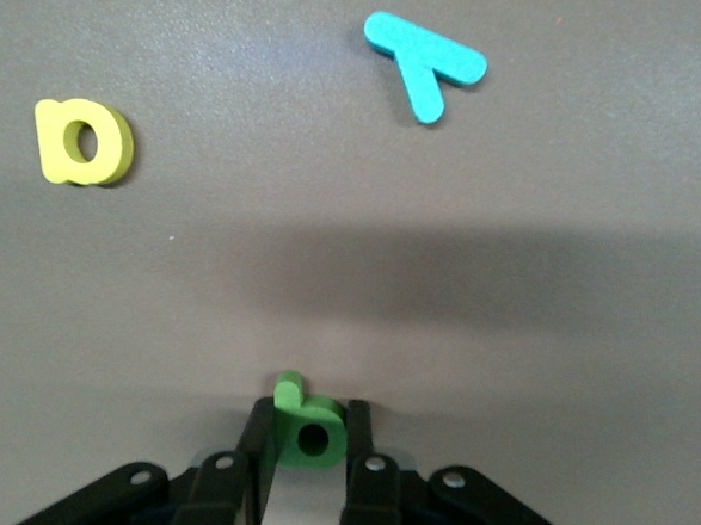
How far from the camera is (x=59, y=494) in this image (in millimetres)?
166

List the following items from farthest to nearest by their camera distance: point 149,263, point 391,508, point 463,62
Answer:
point 149,263, point 463,62, point 391,508

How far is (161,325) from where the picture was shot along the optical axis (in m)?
0.151

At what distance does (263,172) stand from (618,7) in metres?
0.111

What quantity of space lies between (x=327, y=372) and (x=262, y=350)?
0.023 metres

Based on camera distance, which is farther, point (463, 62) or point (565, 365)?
point (565, 365)

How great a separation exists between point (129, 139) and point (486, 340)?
0.127 metres

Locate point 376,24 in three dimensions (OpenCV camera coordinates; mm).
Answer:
(7, -64, 124)

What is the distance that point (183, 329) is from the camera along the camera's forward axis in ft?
0.497

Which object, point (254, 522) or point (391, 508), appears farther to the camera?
point (254, 522)

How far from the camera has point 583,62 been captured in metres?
0.131

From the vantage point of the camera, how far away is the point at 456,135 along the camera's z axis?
0.137 metres

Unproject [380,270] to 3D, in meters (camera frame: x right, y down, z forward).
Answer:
(0.009, 0.002, 0.146)

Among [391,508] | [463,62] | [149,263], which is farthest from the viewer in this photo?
[149,263]

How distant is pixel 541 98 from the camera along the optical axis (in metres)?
0.134

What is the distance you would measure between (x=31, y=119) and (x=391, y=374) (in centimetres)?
13.7

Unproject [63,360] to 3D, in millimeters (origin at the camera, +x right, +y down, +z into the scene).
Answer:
(-98, 34, 155)

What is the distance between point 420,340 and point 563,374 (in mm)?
48

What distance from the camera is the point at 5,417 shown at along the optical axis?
16.0cm

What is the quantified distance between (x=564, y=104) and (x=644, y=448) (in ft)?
0.385

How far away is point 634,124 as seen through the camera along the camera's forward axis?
13.5 cm

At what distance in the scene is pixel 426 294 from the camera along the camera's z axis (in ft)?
0.482

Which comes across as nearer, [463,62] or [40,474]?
[463,62]
